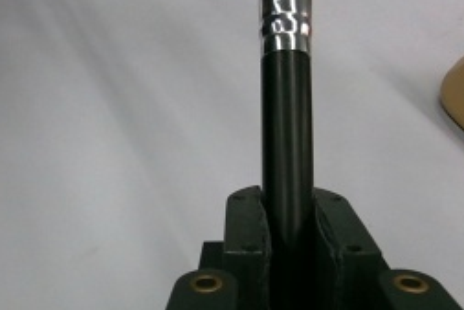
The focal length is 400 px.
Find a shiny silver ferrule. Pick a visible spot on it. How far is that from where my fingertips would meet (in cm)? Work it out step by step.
Where the fingertips would meet: pixel (279, 219), depth ≈ 11.2 cm
Shiny silver ferrule: pixel (285, 17), depth ≈ 8.0 cm
Ahead = object depth − fingertip depth = 8.0 − 11.2 = -3.2 cm
Right of the fingertips ≈ -0.1 cm
Down from the fingertips ≈ -4.2 cm
Straight-line distance = √(ahead² + right² + down²) = √((-3.2)² + (-0.1)² + (-4.2)²) = 5.3 cm
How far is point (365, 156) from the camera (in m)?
0.23
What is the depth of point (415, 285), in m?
0.07
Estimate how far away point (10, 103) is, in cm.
21.4
